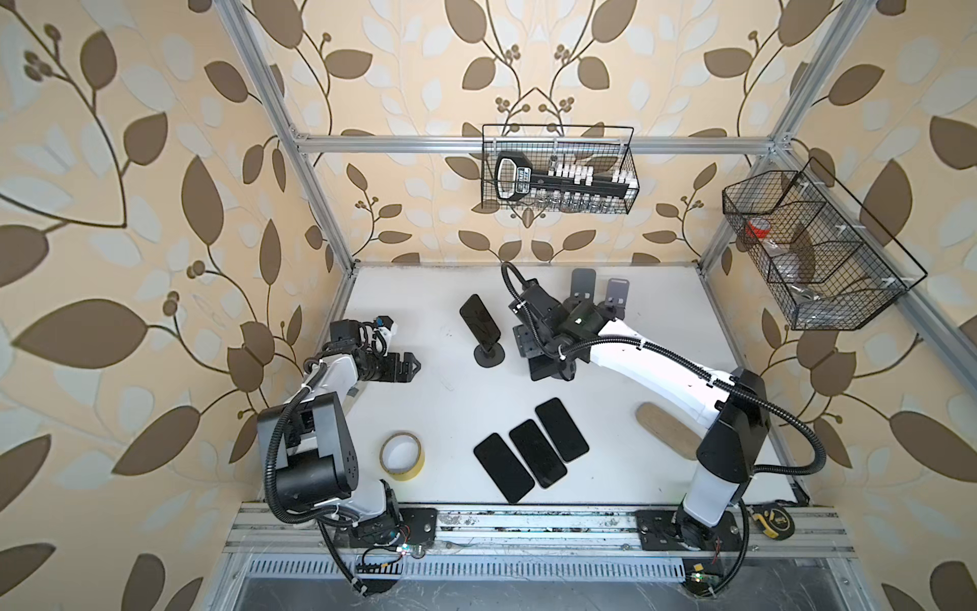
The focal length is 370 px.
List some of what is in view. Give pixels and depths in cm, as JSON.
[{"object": "black handled tool in basket", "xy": [516, 177], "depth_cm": 85.6}, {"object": "back wire basket", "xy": [587, 169], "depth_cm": 82.5}, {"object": "red cap plastic bottle", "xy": [758, 227], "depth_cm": 89.1}, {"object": "yellow black tape measure", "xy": [778, 523], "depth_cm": 73.6}, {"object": "yellow tape roll", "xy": [403, 476], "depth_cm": 83.0}, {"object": "side wire basket", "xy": [830, 267], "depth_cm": 74.3}]
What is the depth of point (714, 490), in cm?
56.3
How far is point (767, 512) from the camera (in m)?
0.749
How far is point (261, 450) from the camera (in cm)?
44.5
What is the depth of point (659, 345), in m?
0.513
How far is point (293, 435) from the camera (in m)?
0.487
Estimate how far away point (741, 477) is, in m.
0.466
